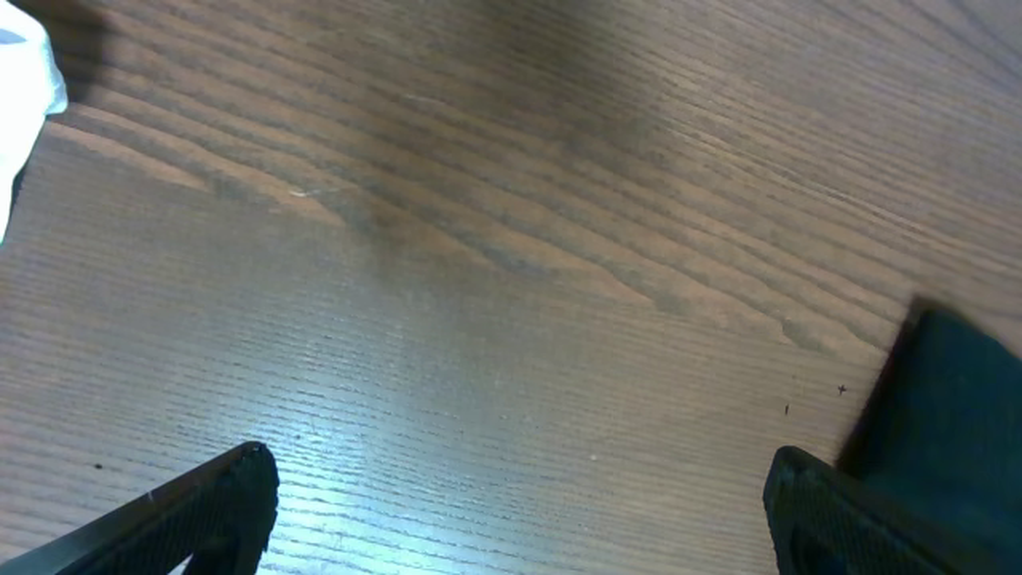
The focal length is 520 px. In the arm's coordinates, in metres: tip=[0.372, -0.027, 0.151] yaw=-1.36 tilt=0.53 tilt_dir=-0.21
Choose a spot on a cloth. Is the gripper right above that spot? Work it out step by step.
Cloth: at (34, 93)
Spot straight below the gripper: (437, 363)
Error right in the picture ≈ -0.151 m
Error up in the picture ≈ 0.106 m
Picture right, in the arm's axes = (cos(yaw), sin(yaw)) = (cos(-1.36), sin(-1.36)) = (0.209, -0.978)
Picture up, in the arm's axes = (-sin(yaw), cos(yaw)) = (0.978, 0.209)
Move = error right × picture right + error up × picture up = -0.151 × (0.209, -0.978) + 0.106 × (0.978, 0.209) = (0.072, 0.170) m
Goal = tip + move = (0.372, -0.027) + (0.072, 0.170) = (0.444, 0.143) m
Length of the move = √(0.072² + 0.170²) = 0.185 m
Lined up (within 0.02 m)? 0.185 ≥ 0.02, so no
